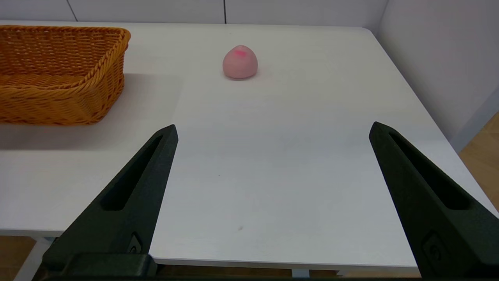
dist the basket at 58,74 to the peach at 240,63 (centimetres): 35
